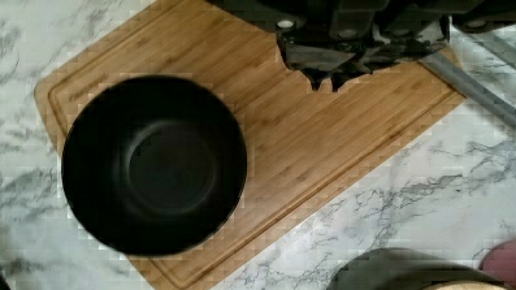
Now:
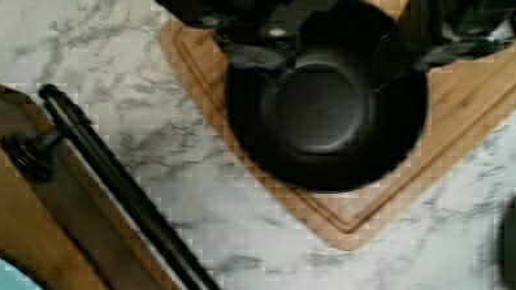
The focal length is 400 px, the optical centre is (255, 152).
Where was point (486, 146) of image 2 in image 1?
[321, 217]
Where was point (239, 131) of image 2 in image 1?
[75, 190]
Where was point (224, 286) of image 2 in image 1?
out of view
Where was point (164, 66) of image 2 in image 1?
[38, 117]
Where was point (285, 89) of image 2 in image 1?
[142, 149]
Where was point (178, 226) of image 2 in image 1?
[32, 267]
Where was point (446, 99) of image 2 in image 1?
[285, 172]
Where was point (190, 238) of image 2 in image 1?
[41, 278]
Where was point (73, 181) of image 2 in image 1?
out of view
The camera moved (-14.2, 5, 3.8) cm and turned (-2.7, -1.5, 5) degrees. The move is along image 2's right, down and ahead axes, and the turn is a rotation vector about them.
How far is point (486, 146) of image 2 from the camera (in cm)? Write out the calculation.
Match in image 1: (321, 217)
Lens distortion: small
With the camera's turn undone = (321, 217) rotated by (2.7, 1.5, -5) degrees = (336, 192)
Shift in x = 336 - 486 = -150 px
Pixels from centre = 336 - 255 = 81 px
Depth = (focal length * move right - pixels from centre * move ahead) / shift = (400 * (-14.2) - 81 * 3.8) / (-150) = (-5680 - 307.8) / (-150) = -5987.8 / (-150) = 39.9 cm
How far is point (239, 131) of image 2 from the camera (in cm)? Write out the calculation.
Match in image 1: (75, 190)
Lens distortion: small
With the camera's turn undone = (75, 190) rotated by (2.7, 1.5, -5) degrees = (91, 186)
Shift in x = 91 - 239 = -148 px
Pixels from centre = 91 - 255 = -164 px
Depth = (focal length * move right - pixels from centre * move ahead) / shift = (400 * (-14.2) - (-164) * 3.8) / (-148) = (-5680 - (-623.2)) / (-148) = -5056.8 / (-148) = 34.2 cm
